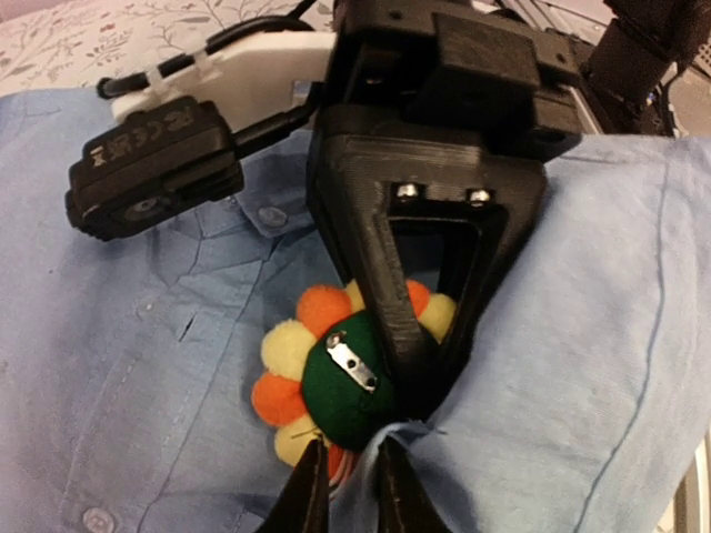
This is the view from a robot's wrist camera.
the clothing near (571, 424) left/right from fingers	right: 5.0 cm
